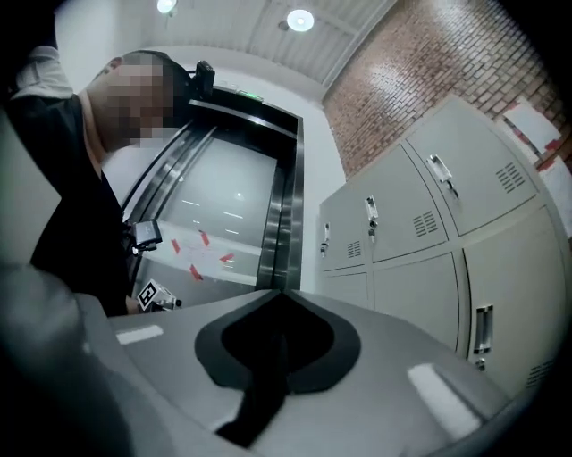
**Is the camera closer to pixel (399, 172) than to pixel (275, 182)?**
Yep

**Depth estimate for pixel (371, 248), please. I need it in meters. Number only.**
0.443

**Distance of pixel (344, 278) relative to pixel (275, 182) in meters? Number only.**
0.903

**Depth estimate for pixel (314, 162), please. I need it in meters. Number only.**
1.179

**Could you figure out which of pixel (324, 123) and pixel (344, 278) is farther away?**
pixel (324, 123)

